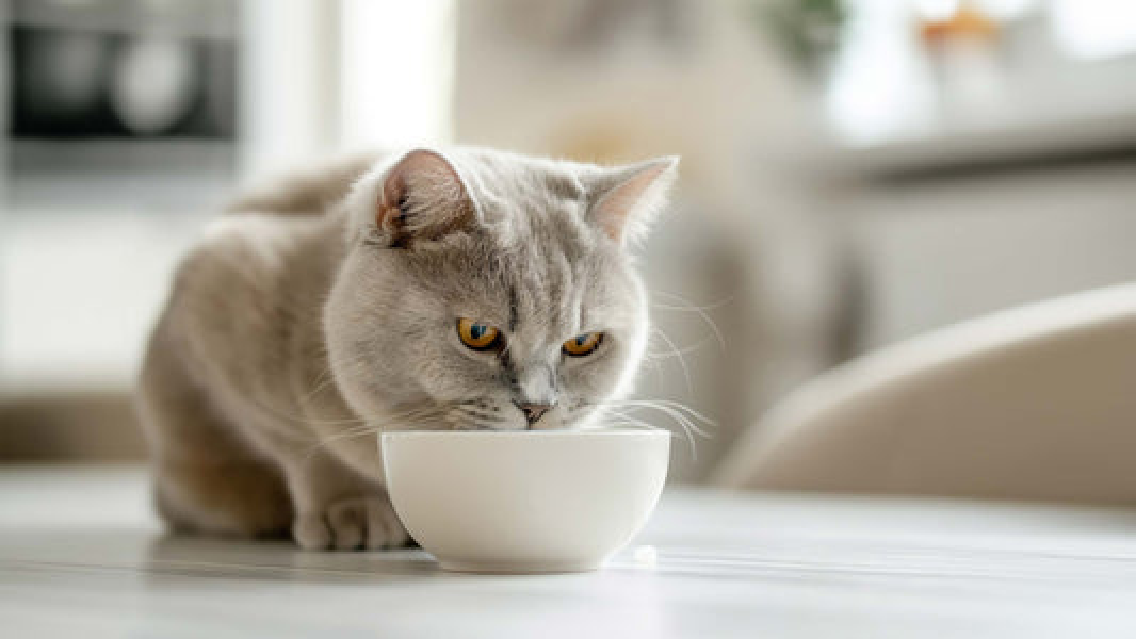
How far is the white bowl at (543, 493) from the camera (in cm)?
79.7
